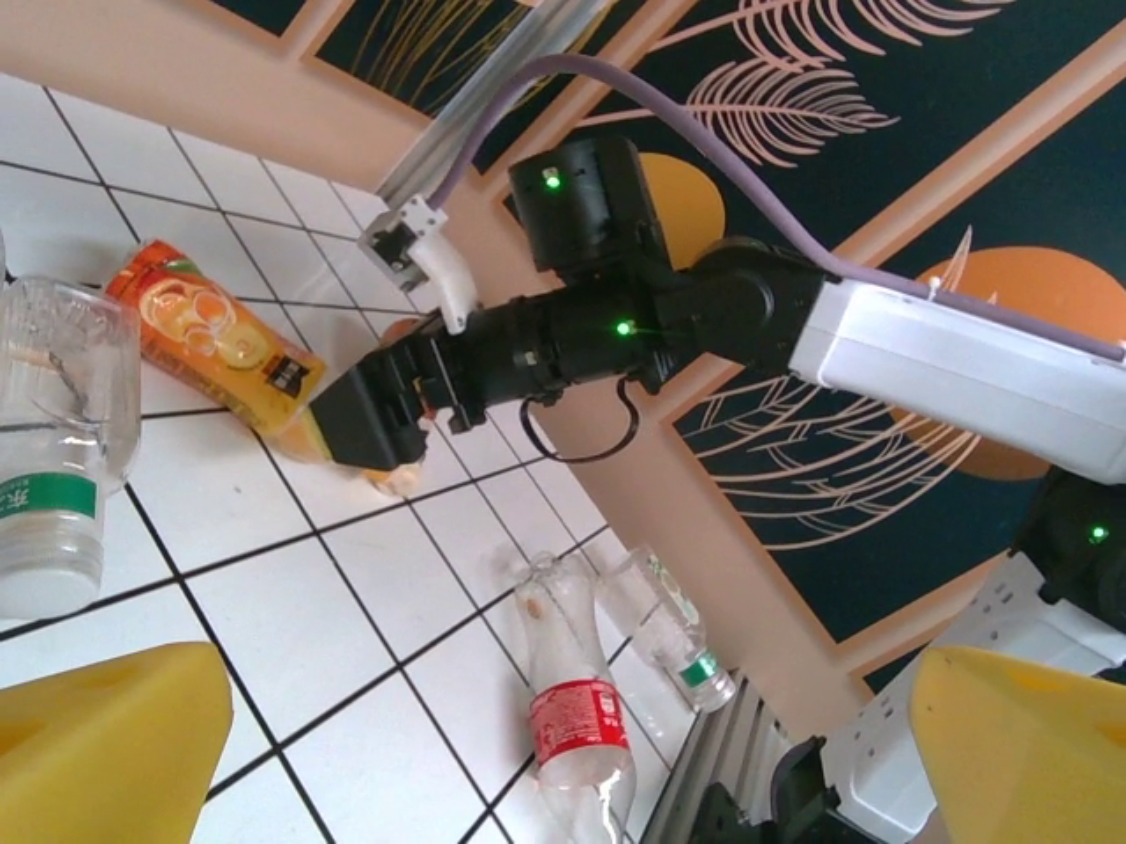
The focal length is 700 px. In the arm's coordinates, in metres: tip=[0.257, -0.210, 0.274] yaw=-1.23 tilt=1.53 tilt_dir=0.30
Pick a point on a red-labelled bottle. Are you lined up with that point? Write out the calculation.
Red-labelled bottle: pixel (574, 723)
Going straight down, the gripper lands: below the picture
Error right in the picture ≈ 0.225 m
Error up in the picture ≈ 0.229 m
Picture right, in the arm's axes = (cos(yaw), sin(yaw)) = (cos(-1.23), sin(-1.23)) = (0.334, -0.942)
Picture up, in the arm's axes = (-sin(yaw), cos(yaw)) = (0.942, 0.334)
Move = error right × picture right + error up × picture up = 0.225 × (0.334, -0.942) + 0.229 × (0.942, 0.334) = (0.291, -0.135) m
New position = tip + move = (0.257, -0.210) + (0.291, -0.135) = (0.548, -0.345) m
Length of the move = √(0.291² + (-0.135)²) = 0.321 m
Lined up (within 0.02 m)? 0.321 ≥ 0.02, so no
